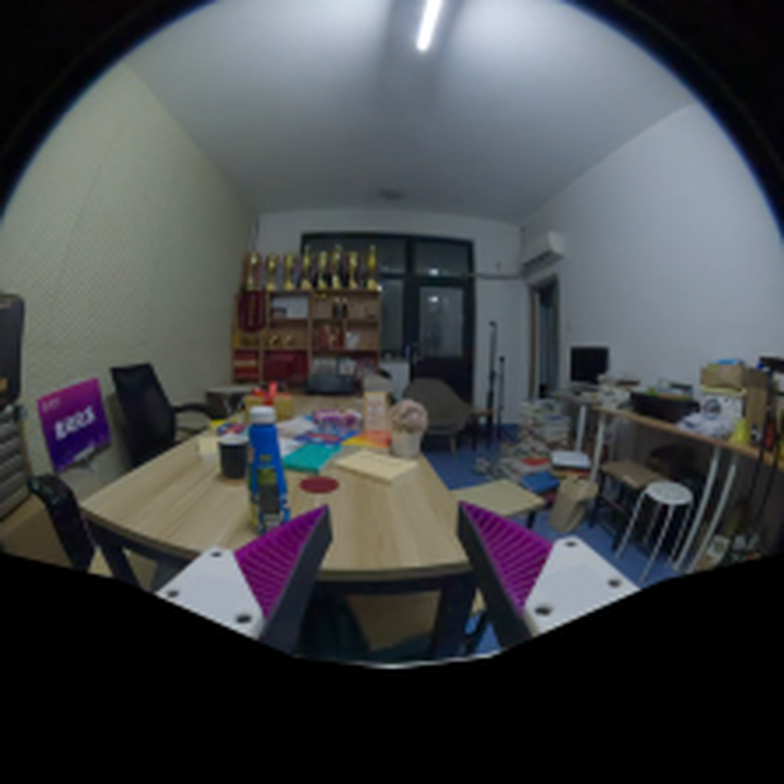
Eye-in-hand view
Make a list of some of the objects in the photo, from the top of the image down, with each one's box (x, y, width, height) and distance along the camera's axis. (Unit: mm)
- white air conditioner: [522, 231, 42, 42]; 2996 mm
- gold trophy: [245, 252, 17, 38]; 3358 mm
- black computer monitor: [570, 346, 39, 39]; 2535 mm
- black office chair: [112, 364, 98, 105]; 1448 mm
- black office chair: [304, 374, 53, 22]; 2784 mm
- potted flower: [388, 399, 39, 59]; 876 mm
- blue bottle: [248, 406, 42, 126]; 439 mm
- black cup: [217, 434, 31, 46]; 611 mm
- beige notebook: [332, 452, 84, 31]; 775 mm
- dark red round coaster: [301, 476, 39, 18]; 669 mm

